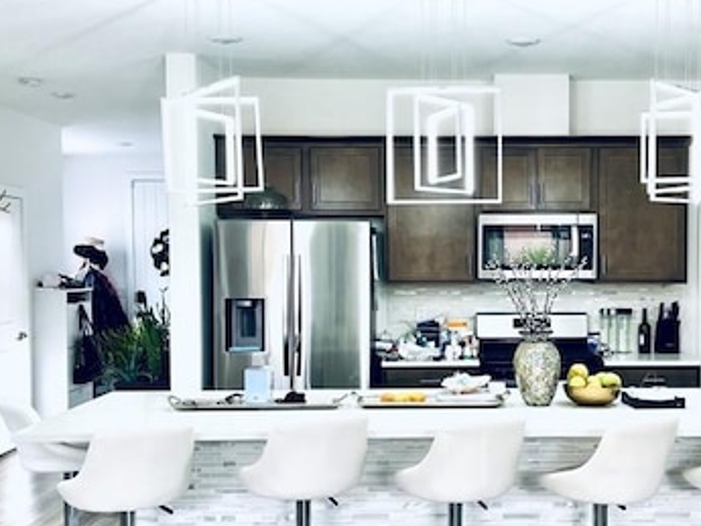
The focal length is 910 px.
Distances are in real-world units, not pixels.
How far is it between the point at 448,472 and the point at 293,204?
3.19 meters

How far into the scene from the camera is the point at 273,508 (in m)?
3.63

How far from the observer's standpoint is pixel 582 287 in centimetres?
598

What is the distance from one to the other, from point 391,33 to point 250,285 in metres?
1.71

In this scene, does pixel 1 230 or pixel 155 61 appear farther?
pixel 1 230

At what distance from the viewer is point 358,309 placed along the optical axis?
18.0 feet

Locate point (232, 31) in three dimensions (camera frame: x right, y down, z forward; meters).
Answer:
(-0.62, -1.24, 5.07)

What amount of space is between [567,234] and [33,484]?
4.03 m

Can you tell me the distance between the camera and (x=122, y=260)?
1038 centimetres

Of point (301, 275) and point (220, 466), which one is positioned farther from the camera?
point (301, 275)

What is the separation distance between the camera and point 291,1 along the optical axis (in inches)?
175

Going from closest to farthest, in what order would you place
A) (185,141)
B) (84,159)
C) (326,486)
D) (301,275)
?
(326,486)
(185,141)
(301,275)
(84,159)

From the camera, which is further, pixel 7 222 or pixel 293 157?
pixel 7 222

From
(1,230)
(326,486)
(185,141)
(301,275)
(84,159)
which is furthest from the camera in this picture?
(84,159)

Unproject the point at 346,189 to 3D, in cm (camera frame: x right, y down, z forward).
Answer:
(-2, -47, 597)

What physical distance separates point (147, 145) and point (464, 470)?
7.20 meters

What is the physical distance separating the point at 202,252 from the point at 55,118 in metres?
3.00

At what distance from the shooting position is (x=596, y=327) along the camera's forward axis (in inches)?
235

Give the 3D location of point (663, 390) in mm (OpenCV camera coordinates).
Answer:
(1318, 540, 3710)

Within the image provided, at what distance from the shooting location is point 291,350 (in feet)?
18.1

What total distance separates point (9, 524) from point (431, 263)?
2947mm

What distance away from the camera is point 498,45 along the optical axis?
17.1ft

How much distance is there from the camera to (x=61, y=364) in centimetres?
840
